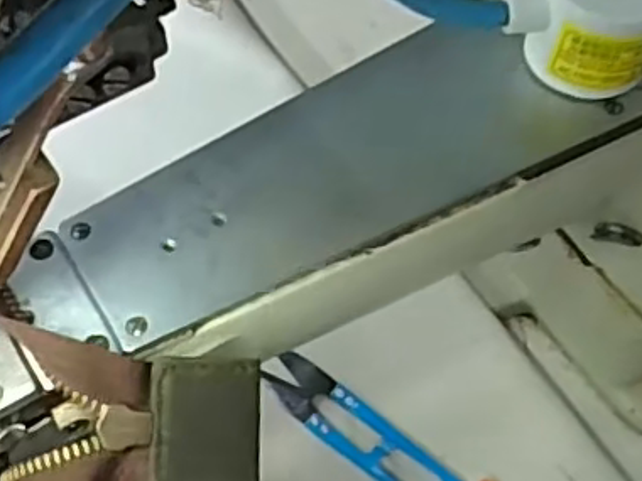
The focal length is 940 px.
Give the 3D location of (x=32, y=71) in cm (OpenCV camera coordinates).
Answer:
(-4.0, -2.3, 13.1)

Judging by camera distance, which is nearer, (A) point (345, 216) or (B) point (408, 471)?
(A) point (345, 216)

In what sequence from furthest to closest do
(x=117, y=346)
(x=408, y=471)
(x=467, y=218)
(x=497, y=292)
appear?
(x=497, y=292)
(x=408, y=471)
(x=467, y=218)
(x=117, y=346)

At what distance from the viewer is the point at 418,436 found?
14.19 inches

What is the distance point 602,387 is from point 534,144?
16.2cm

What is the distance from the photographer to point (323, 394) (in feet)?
1.203

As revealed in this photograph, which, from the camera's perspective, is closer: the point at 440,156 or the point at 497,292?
the point at 440,156

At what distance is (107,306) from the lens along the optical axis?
237mm

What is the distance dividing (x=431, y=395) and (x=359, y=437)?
33mm

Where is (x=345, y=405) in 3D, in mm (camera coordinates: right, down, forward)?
(10, 65, 364)

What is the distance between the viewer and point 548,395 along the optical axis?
1.203ft

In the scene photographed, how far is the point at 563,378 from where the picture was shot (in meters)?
0.405

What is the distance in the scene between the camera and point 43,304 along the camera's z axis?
0.771 feet

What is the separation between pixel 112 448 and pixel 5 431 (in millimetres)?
30

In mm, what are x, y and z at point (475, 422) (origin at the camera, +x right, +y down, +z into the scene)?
(59, 70, 359)

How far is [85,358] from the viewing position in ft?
0.715

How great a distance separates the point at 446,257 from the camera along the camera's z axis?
26.6 cm

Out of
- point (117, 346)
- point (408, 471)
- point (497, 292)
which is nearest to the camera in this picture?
point (117, 346)

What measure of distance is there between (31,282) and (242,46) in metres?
0.260

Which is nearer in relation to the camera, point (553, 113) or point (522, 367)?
point (553, 113)

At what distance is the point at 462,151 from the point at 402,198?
2.4 centimetres

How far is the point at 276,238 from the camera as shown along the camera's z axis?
25.0cm
